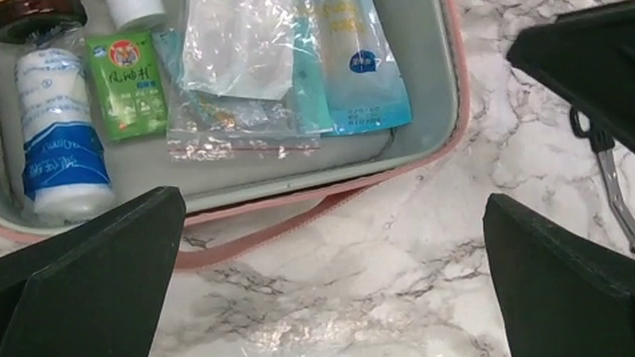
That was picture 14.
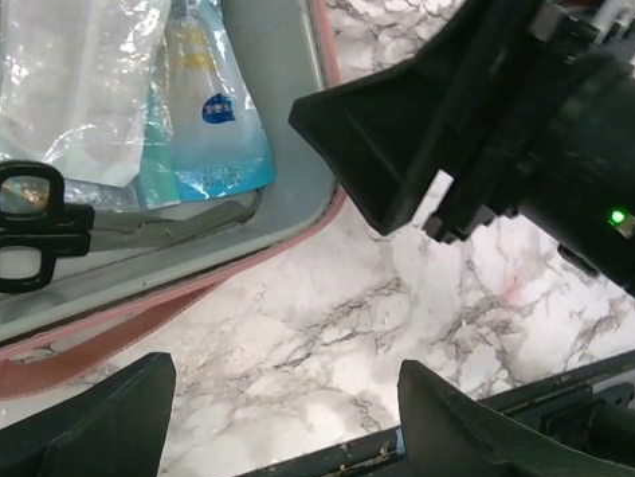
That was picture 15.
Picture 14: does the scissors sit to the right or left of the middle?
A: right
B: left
A
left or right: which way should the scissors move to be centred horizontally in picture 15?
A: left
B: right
B
